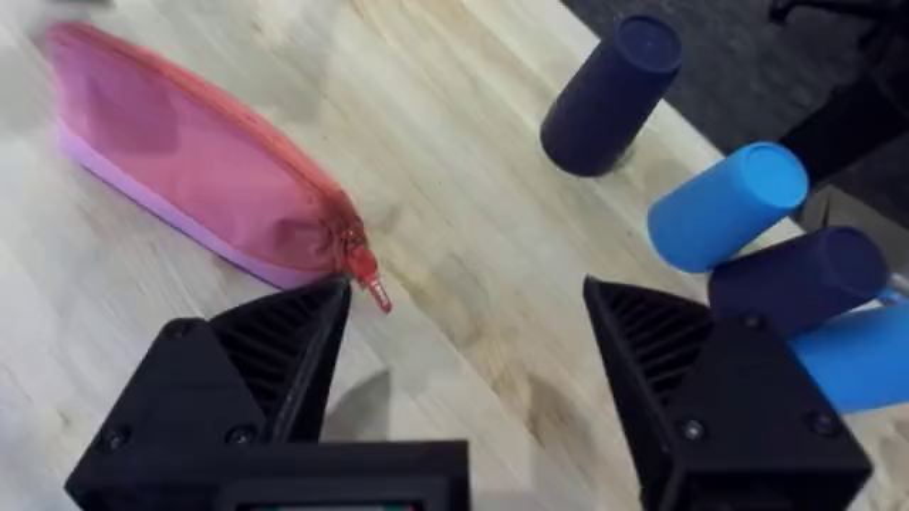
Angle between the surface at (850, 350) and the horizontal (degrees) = 81 degrees
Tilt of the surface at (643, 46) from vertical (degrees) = 88 degrees
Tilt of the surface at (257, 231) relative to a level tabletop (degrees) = 61 degrees
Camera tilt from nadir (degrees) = 22 degrees
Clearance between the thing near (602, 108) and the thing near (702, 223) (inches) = 1.9 inches
